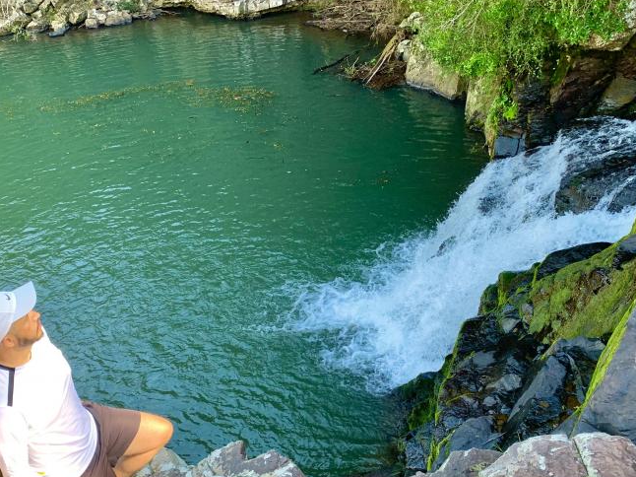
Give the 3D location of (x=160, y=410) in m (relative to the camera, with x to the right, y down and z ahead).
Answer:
(-2.93, 3.20, 11.30)

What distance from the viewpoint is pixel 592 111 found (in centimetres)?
1756

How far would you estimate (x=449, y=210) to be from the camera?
16914 mm

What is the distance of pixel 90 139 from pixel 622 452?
2237 cm

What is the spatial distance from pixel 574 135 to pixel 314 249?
7.60 meters

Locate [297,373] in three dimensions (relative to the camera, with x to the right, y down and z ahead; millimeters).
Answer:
(-395, 2605, 11922)

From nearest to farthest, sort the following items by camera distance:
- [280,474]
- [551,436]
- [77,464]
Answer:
[77,464] < [551,436] < [280,474]

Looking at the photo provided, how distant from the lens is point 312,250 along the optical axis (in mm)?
15502

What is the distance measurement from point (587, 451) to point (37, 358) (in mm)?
4433

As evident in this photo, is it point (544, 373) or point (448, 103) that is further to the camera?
point (448, 103)

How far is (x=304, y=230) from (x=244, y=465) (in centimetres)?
920

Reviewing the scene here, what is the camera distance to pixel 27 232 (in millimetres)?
17521

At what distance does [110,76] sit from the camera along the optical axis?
3126 centimetres

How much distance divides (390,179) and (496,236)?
14.5 feet

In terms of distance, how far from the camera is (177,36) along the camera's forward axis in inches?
1491

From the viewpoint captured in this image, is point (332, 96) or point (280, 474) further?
point (332, 96)

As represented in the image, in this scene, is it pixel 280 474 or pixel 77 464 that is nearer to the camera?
pixel 77 464

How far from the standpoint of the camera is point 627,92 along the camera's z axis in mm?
16968

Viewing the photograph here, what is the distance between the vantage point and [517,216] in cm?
1539

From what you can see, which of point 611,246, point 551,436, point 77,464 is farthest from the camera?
point 611,246

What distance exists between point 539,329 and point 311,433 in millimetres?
4181

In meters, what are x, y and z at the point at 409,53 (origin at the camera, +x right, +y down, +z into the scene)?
(3.69, -7.52, 25.99)

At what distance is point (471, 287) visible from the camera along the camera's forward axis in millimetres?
13870
